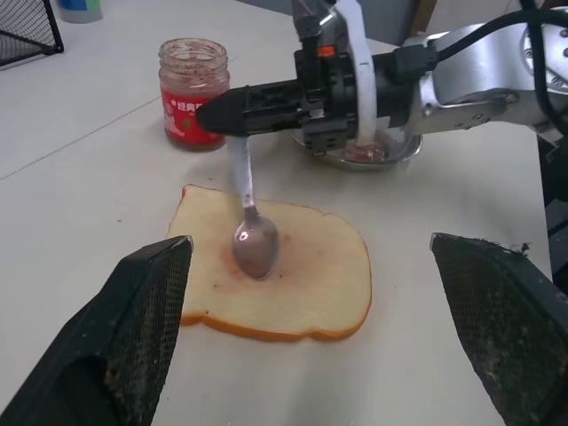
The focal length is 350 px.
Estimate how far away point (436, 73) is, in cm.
20.2
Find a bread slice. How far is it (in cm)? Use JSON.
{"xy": [293, 271], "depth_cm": 21.3}
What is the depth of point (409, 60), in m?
0.19
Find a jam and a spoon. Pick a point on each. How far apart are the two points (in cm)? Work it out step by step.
Jam: at (193, 93), depth: about 27.1 cm
Spoon: at (250, 226), depth: about 21.4 cm
Offset across the image: about 11.4 cm
Depth offset = 27.1 - 21.4 = 5.7 cm
Straight-line distance = sqrt(offset across the image^2 + depth offset^2) = sqrt(11.4^2 + 5.7^2) = 12.7 cm
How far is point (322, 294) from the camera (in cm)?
20.4
